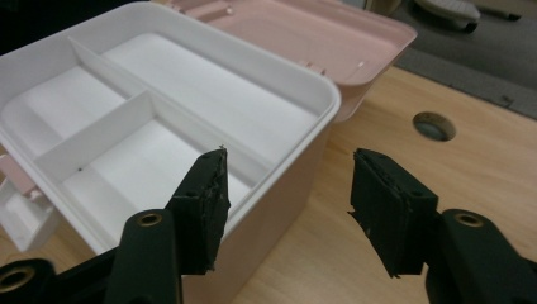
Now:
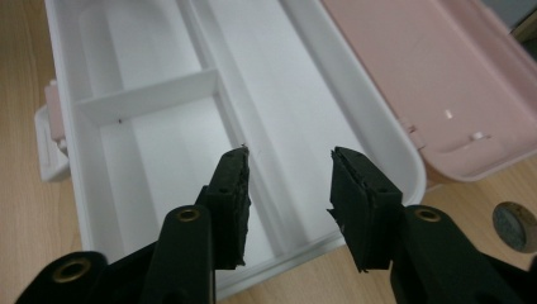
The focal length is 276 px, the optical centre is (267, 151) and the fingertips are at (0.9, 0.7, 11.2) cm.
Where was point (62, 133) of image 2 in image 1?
[32, 185]
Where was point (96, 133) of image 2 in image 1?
[63, 187]
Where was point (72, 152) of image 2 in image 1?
[51, 193]
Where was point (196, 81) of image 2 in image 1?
[131, 109]
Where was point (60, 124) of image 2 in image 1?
[26, 180]
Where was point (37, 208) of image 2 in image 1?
out of view
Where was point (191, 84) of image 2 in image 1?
[128, 113]
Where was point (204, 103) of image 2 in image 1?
[150, 126]
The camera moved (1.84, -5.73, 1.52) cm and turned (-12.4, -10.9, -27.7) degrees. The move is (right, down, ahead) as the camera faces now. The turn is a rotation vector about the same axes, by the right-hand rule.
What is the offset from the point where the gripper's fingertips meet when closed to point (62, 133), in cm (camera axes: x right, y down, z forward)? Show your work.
Match in image 1: (32, 185)
Lens distortion: small
Corrected for the turn = (32, 185) rotated by (12.4, 10.9, 27.7) degrees = (126, 35)
Disparity in y = 35 - 133 = -98 px
Pixels from centre = 35 - 151 = -116 px
Depth = (focal length × move down - pixels from centre × move ahead) / disparity = (276 × (-5.73) - (-116) × 1.52) / (-98) = (-1581.48 - (-176.32)) / (-98) = -1405.16 / (-98) = 14.3 cm
Right of the camera = (x - centre x) × depth / focal length = (62 - 267) × 14.3 / 276 = -10.6 cm
Down from the camera = (y - centre y) × depth / focal length = (133 - 151) × 14.3 / 276 = -0.9 cm
Offset = (right, down, depth) - fingertips = (-10.6, -0.9, 14.3) - (0.9, 0.7, 11.2) = (-11.5, -1.6, 3.1) cm
Between the fingers? no
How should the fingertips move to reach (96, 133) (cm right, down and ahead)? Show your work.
Match in image 1: (63, 187)
Lens distortion: small
Corrected for the turn = (63, 187) rotated by (12.4, 10.9, 27.7) degrees = (148, 49)
Disparity in y = 49 - 133 = -84 px
Pixels from centre = 49 - 151 = -102 px
Depth = (focal length × move down - pixels from centre × move ahead) / disparity = (276 × (-5.73) - (-102) × 1.52) / (-84) = (-1581.48 - (-155.04)) / (-84) = -1426.44 / (-84) = 17.0 cm
Right of the camera = (x - centre x) × depth / focal length = (96 - 267) × 17.0 / 276 = -10.5 cm
Down from the camera = (y - centre y) × depth / focal length = (133 - 151) × 17.0 / 276 = -1.1 cm
Offset = (right, down, depth) - fingertips = (-10.5, -1.1, 17.0) - (0.9, 0.7, 11.2) = (-11.4, -1.8, 5.8) cm
Between the fingers? no
